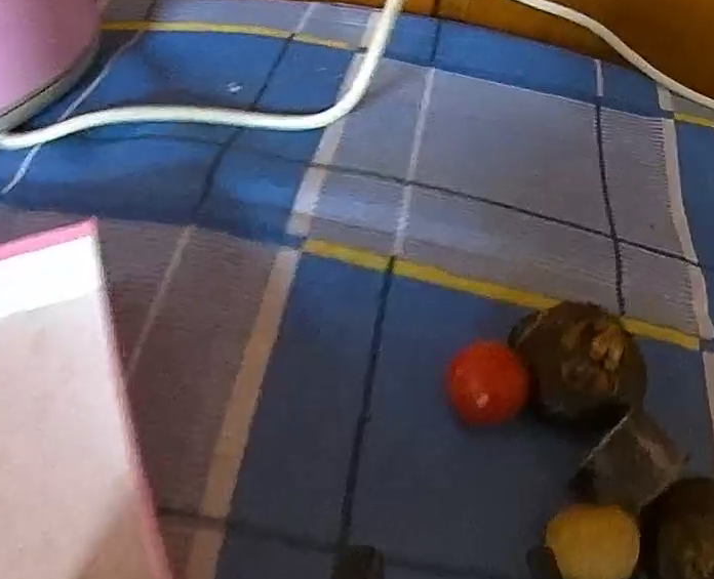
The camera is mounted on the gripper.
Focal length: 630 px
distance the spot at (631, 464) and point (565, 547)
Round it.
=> 3 cm or so.
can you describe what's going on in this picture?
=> a blue and grey checked cloth has a red ball, a yellowish round thing and some dark brown lumpy objects sitting on its right side. on the left there's a pale flat object with a pink edge and part of a pinkish purple object. a white cord runs across the top, with something orange-brown behind it.
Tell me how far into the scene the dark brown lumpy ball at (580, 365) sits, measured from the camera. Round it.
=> That's 19 cm.
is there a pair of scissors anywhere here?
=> no, none in view
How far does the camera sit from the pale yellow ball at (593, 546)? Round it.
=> 15 cm.
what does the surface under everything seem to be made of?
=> it looks like it's covered in woven fabric.
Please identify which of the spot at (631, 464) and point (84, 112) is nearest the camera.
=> Should be the spot at (631, 464).
